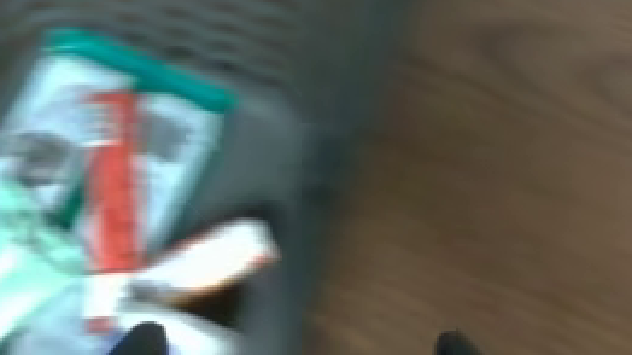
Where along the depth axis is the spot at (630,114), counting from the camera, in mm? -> 585 mm
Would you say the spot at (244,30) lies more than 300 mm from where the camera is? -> yes
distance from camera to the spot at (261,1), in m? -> 0.454 m
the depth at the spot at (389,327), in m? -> 0.532 m
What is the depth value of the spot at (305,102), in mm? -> 536 mm
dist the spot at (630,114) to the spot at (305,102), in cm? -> 24.8 cm
